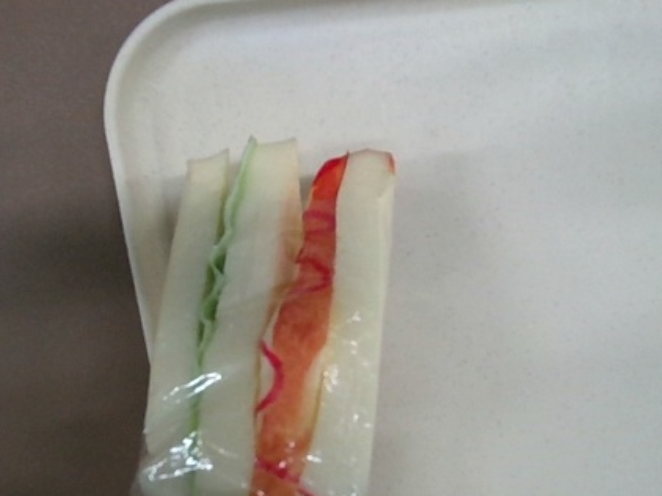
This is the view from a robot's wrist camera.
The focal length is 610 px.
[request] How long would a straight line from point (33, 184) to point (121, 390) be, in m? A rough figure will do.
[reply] 0.07 m
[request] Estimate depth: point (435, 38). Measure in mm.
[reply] 182 mm
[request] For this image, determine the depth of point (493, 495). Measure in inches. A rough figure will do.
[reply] 8 in
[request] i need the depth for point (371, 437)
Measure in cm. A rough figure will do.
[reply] 12 cm
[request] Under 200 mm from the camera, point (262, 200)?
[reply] yes
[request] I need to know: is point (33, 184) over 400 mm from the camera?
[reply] no
